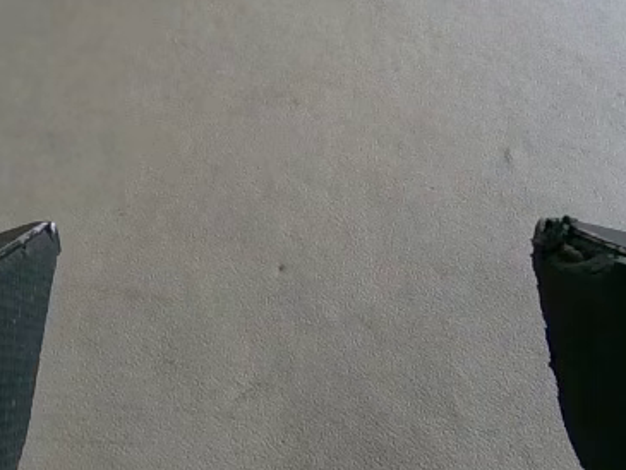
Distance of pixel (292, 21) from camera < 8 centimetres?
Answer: No.
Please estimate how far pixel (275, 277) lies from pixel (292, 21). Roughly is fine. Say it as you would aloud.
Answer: Eight centimetres.
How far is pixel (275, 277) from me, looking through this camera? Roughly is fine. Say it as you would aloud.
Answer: Thirteen centimetres.
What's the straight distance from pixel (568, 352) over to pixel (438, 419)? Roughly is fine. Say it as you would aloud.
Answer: Three centimetres.
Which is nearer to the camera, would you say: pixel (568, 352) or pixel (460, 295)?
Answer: Pixel (568, 352).
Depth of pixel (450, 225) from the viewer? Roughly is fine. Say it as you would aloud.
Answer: Fourteen centimetres.
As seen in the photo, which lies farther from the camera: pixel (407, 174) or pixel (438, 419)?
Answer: Pixel (407, 174).
